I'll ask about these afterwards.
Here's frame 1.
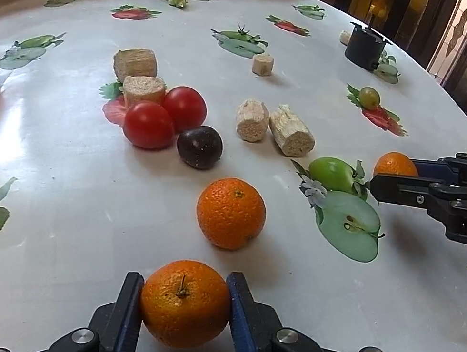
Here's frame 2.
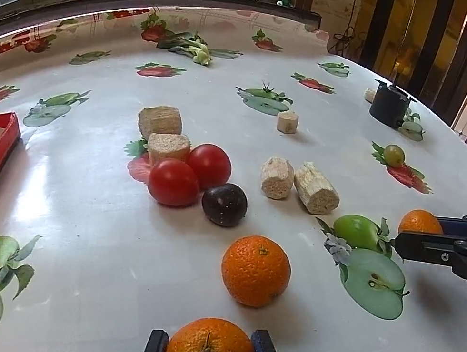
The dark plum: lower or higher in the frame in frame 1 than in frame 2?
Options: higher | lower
higher
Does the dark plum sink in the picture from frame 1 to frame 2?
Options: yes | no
yes
